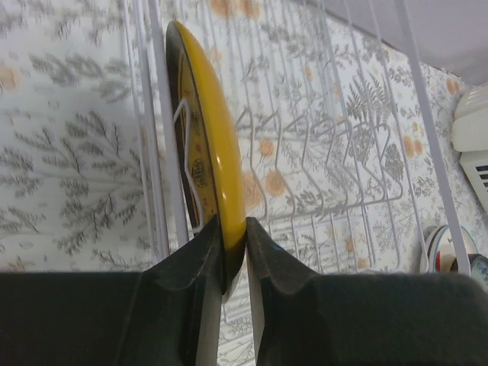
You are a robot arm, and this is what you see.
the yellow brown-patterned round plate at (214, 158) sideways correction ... 0.3 inches to the left
